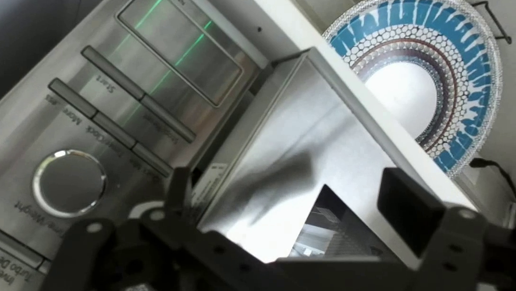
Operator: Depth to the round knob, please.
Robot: 0.146 m
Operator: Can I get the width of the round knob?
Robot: 0.028 m
